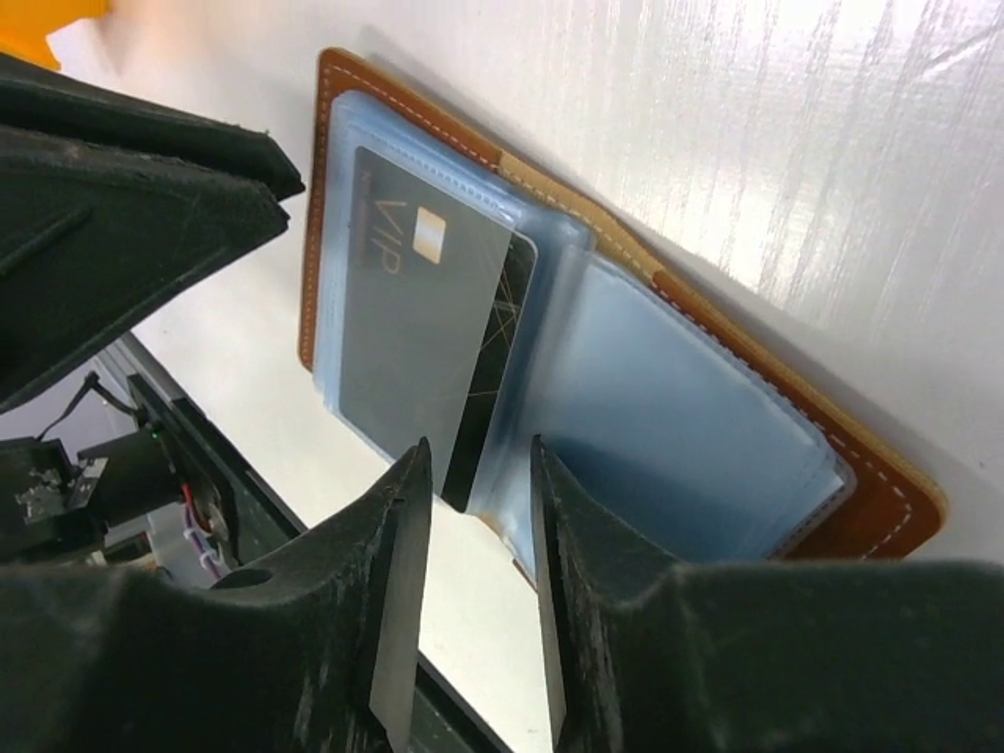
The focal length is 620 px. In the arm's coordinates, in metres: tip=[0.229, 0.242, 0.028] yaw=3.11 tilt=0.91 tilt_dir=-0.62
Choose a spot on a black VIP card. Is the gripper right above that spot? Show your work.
Black VIP card: pixel (441, 275)
Spot straight below the gripper: (494, 454)
Gap right in the picture ≈ -0.012 m
Gap up in the picture ≈ 0.043 m
Picture right, in the arm's axes = (cos(yaw), sin(yaw)) = (cos(3.11), sin(3.11)) = (-1.000, 0.032)
Picture up, in the arm's axes = (-sin(yaw), cos(yaw)) = (-0.032, -1.000)
Move = gap right * picture right + gap up * picture up = -0.012 * (-1.000, 0.032) + 0.043 * (-0.032, -1.000) = (0.011, -0.043) m
Goal = tip + move = (0.229, 0.242) + (0.011, -0.043) = (0.240, 0.199) m
Length of the move = sqrt(0.011^2 + (-0.043)^2) = 0.044 m
Lined up (within 0.02 m)? 0.044 >= 0.02, so no
